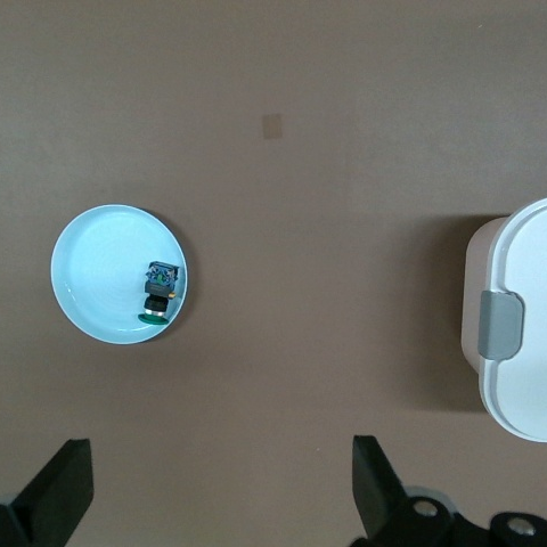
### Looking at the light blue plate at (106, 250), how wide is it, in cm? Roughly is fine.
Roughly 18 cm.

